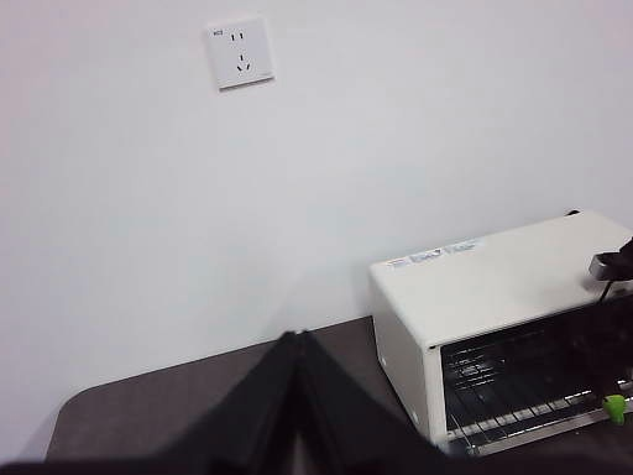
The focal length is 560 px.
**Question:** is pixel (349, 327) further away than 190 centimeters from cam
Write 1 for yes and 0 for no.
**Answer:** 0

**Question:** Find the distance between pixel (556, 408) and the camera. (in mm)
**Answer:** 740

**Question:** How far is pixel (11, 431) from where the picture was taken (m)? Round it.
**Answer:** 0.98

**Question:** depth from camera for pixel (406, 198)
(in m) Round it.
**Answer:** 0.99

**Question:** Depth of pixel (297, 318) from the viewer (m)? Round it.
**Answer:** 1.04

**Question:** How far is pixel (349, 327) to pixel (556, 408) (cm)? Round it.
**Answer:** 40

